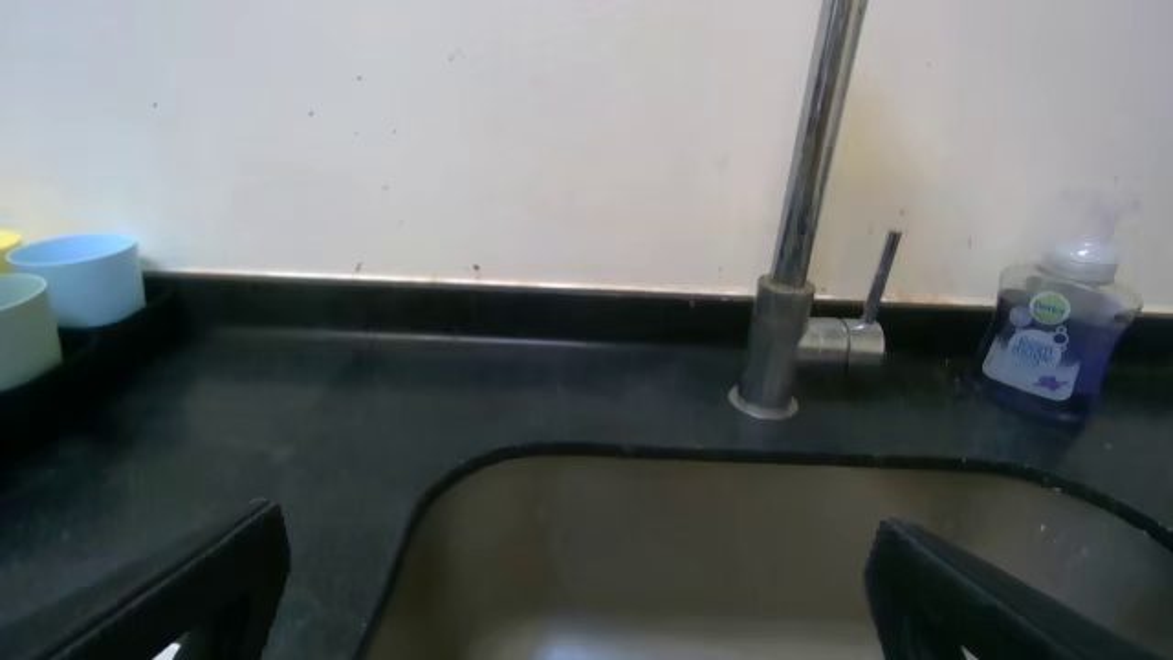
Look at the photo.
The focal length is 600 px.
Quick question, how long is the soap bottle at (1065,312)? Answer: I'd guess 12.8 cm.
How far off is the soap bottle at (1065,312) from whoever took this picture? Answer: Around 42.4 cm.
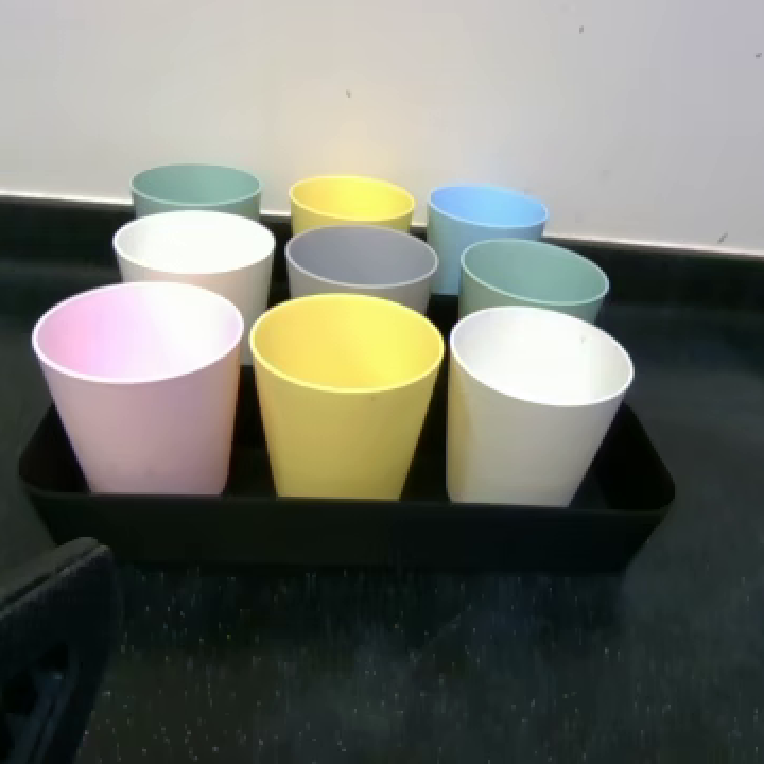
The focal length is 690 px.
How far off is the tray at (245,527) from whoever took this picture? Answer: Around 26.6 cm.
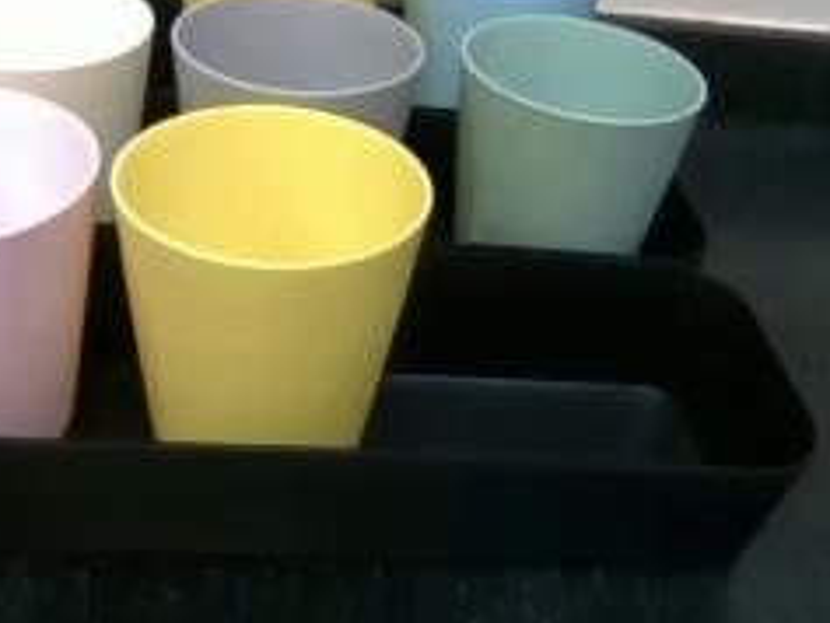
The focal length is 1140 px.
How far off is the yellow cup at (271,197) from whoever took this picture? Answer: Around 29.3 cm.
